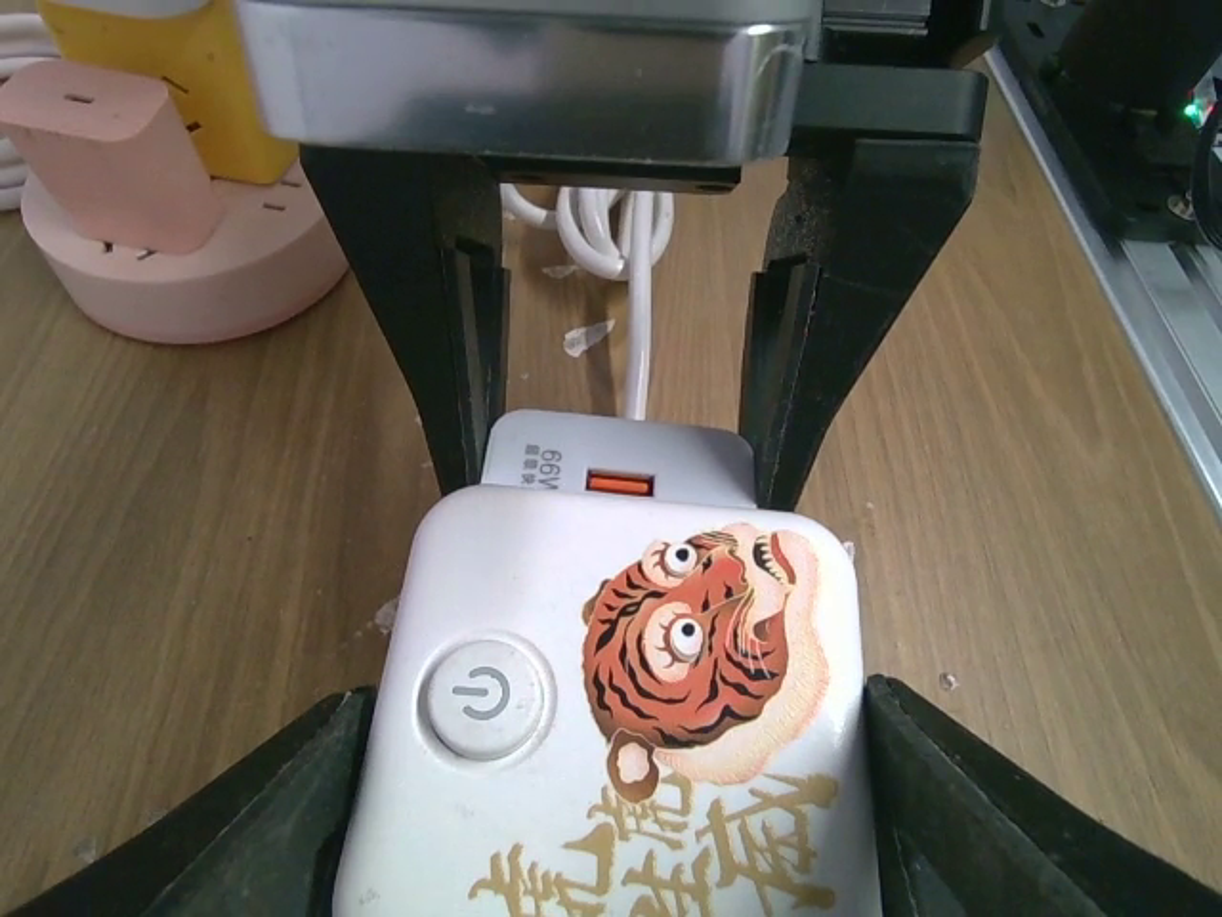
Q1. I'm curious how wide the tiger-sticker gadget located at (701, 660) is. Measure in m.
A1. 0.028m

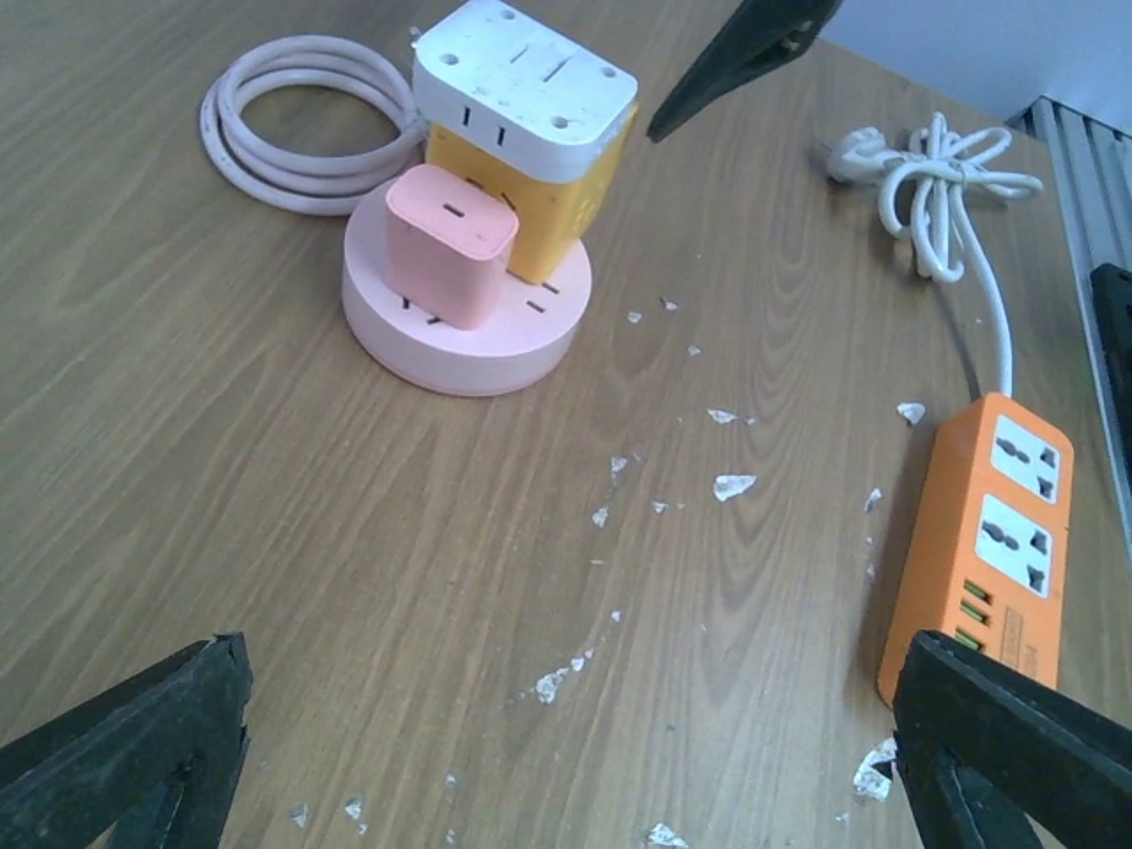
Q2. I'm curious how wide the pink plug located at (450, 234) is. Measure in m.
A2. 0.044m

